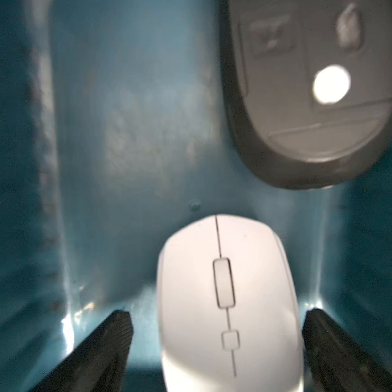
Starting from the current fingertip position, how should the arm move in the gripper frame to reach the dark grey mouse seen at x=309, y=96 in inches?
Answer:
You'd move 1.2 inches right, 3.3 inches up and 0.5 inches forward.
Give the fingertip-relative position of the white mouse seen at x=227, y=305, gripper frame. Give it in inches.
Answer:
Roughly 0.2 inches right, 0.6 inches up and 0.2 inches back.
